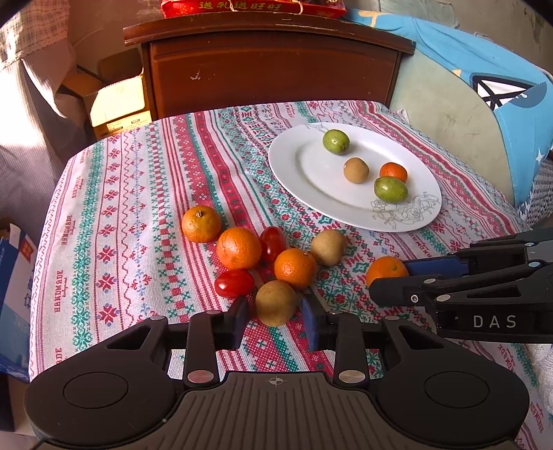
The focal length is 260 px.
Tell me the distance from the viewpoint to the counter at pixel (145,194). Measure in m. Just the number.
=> 0.237
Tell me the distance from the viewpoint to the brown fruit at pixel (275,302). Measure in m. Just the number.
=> 0.153
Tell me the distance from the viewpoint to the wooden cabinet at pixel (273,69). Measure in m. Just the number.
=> 0.334
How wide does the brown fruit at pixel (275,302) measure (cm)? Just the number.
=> 2.7
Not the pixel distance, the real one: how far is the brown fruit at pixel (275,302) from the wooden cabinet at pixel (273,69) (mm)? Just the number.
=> 348
